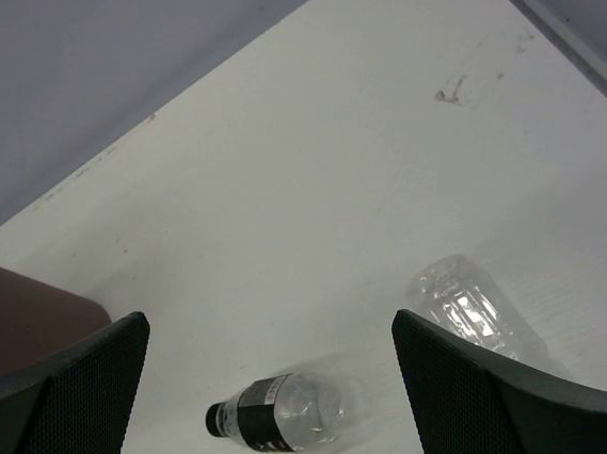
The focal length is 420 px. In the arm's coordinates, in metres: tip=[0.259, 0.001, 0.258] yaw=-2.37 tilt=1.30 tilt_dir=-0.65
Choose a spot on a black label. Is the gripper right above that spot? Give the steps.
Black label: at (259, 431)
Spot straight below the gripper: (415, 380)
Gap right in the image ≈ -0.114 m
Gap up in the image ≈ -0.040 m
Image right, in the arm's axes = (cos(yaw), sin(yaw)) = (cos(-2.37), sin(-2.37)) = (-0.717, -0.697)
Image up, in the arm's axes = (-sin(yaw), cos(yaw)) = (0.697, -0.717)
Move = gap right * image right + gap up * image up = -0.114 * (-0.717, -0.697) + (-0.040) * (0.697, -0.717) = (0.054, 0.108) m
New position = tip + move = (0.259, 0.001) + (0.054, 0.108) = (0.313, 0.109) m
Length of the move = sqrt(0.054^2 + 0.108^2) = 0.121 m
Lined up (within 0.02 m)? 0.121 >= 0.02, so no
